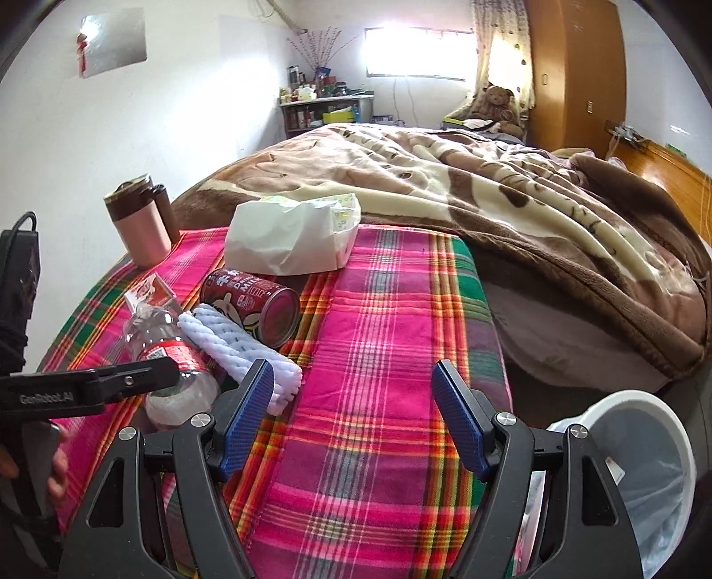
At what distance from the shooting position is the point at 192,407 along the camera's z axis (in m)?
0.136

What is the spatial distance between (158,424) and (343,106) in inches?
95.52

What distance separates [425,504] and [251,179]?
724mm

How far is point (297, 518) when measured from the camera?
12.2 cm

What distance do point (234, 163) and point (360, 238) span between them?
666mm

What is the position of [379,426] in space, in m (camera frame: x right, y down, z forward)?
(0.020, 0.086, 0.167)

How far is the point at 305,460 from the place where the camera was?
151mm

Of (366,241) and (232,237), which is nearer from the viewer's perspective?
(232,237)

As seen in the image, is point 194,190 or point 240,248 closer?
point 240,248

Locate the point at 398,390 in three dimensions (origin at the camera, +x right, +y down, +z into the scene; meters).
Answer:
(0.036, 0.068, 0.187)

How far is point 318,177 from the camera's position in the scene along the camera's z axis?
0.687 m

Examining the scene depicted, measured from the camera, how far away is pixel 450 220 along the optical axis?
1.475ft

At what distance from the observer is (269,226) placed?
27.7 centimetres

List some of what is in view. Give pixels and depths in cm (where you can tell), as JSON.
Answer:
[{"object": "brown blanket", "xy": [511, 214], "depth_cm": 49.3}, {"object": "bottle", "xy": [182, 399], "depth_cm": 13.4}, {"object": "liner", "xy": [632, 467]}, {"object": "can", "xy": [253, 307], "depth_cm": 19.5}, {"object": "foam net", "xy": [240, 352]}]

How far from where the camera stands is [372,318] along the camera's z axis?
0.239m

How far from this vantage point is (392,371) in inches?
7.82

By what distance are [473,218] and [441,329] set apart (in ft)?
1.033

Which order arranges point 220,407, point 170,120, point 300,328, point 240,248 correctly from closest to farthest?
point 220,407, point 300,328, point 240,248, point 170,120
